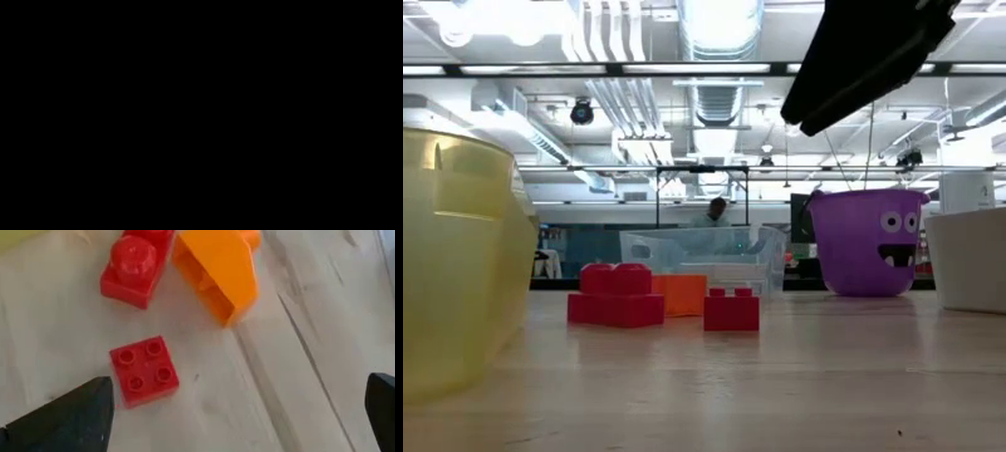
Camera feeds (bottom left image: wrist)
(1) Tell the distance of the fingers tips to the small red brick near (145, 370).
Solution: around 11.8 cm
